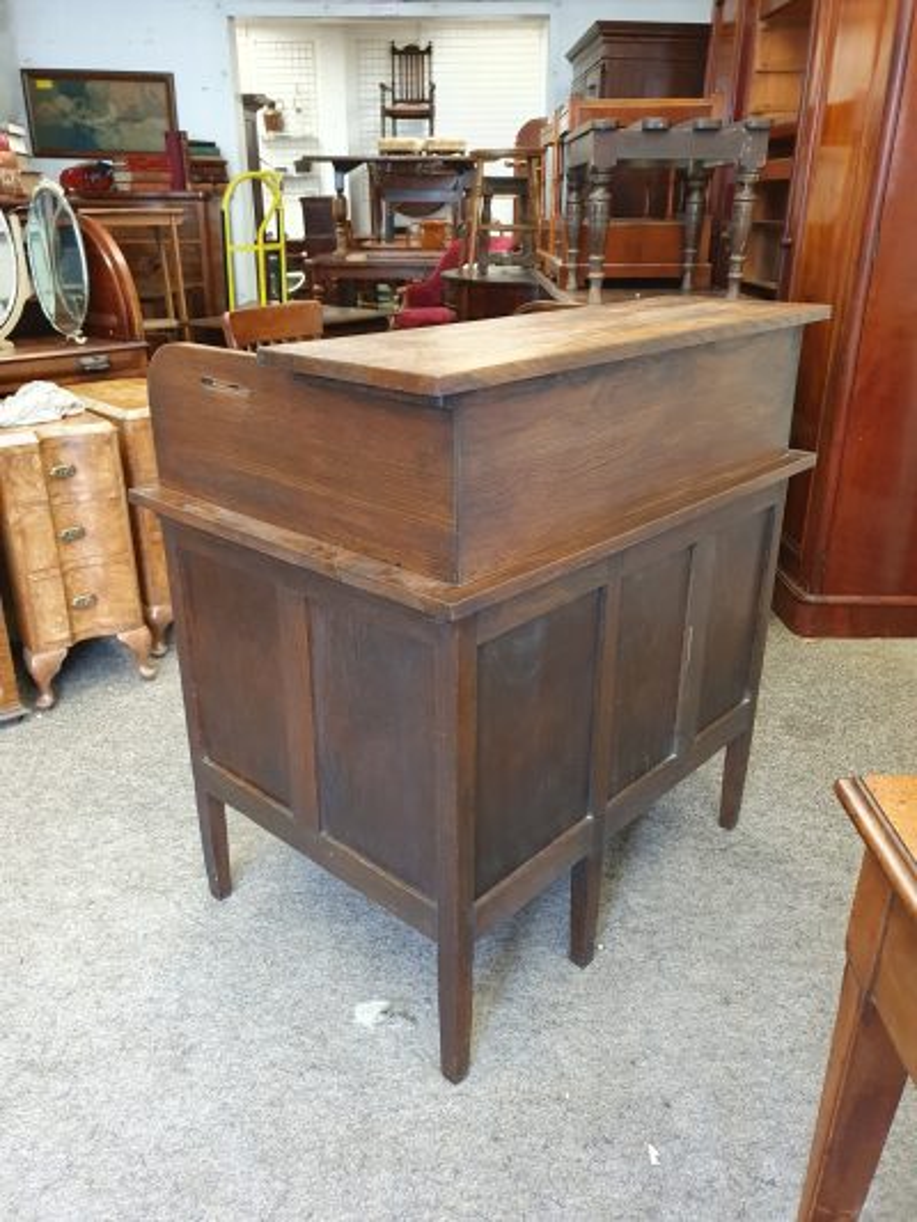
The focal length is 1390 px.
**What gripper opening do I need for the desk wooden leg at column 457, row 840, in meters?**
0.05 m

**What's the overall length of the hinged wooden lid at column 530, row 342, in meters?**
0.88 m

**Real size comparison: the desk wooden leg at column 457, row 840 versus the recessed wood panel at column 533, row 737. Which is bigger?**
The desk wooden leg

